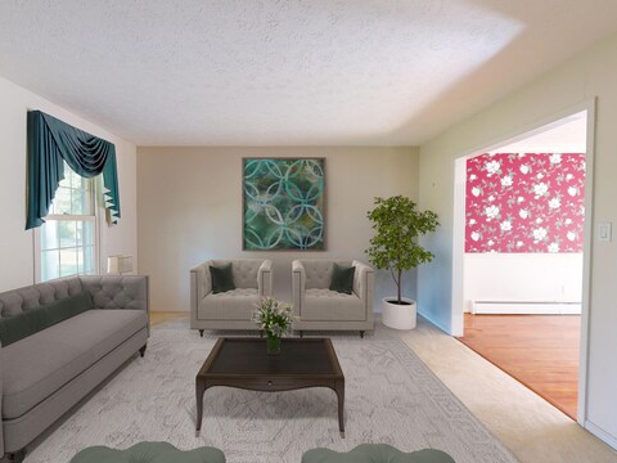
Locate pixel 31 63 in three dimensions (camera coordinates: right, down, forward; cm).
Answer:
(-222, -134, 251)

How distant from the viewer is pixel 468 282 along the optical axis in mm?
5566

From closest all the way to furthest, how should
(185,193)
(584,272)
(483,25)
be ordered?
(483,25)
(584,272)
(185,193)

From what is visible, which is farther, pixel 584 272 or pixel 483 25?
pixel 584 272

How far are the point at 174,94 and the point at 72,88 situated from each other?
0.93 meters

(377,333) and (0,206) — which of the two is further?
(377,333)

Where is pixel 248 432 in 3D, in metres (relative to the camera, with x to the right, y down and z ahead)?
(-0.43, 1.41, 2.30)

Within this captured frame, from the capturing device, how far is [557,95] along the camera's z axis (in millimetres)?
2769

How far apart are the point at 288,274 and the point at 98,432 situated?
11.1 ft

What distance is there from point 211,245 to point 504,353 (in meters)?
4.21

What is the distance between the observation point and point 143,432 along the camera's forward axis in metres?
2.24

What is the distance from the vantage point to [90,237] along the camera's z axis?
13.8 ft

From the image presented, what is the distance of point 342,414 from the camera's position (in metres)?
2.29

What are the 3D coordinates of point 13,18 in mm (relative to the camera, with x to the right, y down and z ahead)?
(-1831, -1317, 1937)

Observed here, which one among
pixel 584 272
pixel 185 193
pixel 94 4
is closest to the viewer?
pixel 94 4

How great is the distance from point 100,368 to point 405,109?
12.7ft

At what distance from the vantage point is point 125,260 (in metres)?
4.07

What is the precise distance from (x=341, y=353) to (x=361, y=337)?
572 mm

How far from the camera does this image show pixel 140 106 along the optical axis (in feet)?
11.3

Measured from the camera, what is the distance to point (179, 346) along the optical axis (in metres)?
3.79

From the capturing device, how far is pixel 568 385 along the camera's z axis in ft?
10.6

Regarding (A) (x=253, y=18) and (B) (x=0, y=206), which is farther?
(B) (x=0, y=206)

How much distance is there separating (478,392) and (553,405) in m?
0.53
